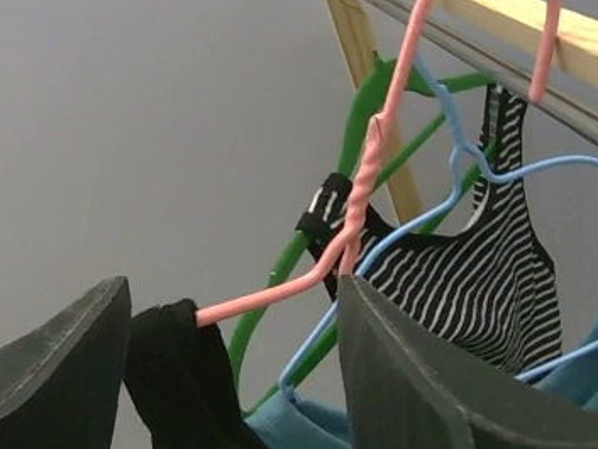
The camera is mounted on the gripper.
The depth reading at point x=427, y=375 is 9.2cm.
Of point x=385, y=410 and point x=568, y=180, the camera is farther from point x=568, y=180.
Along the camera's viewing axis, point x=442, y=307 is 47.9cm out.
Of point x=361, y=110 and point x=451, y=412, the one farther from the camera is point x=361, y=110.
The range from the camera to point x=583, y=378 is 39.0cm.
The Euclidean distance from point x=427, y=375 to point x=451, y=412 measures 1.4cm.
